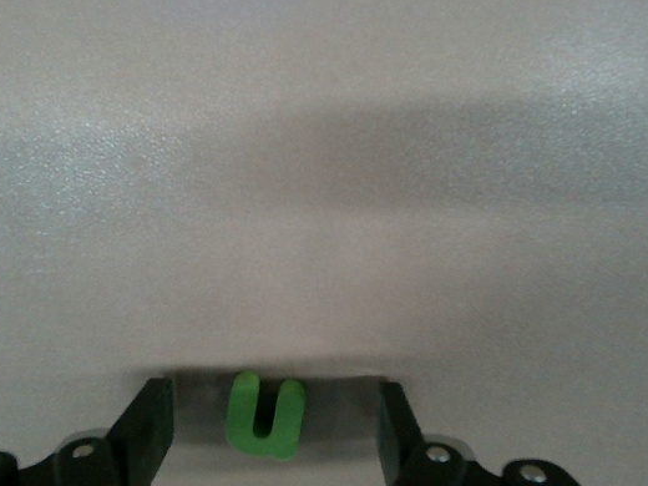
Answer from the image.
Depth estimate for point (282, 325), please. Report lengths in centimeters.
It's 15 cm away.

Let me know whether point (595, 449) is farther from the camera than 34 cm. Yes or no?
no

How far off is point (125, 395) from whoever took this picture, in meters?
Around 0.16 m.

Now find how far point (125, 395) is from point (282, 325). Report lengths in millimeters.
Around 57 mm, point to point.

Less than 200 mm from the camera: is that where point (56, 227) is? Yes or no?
yes

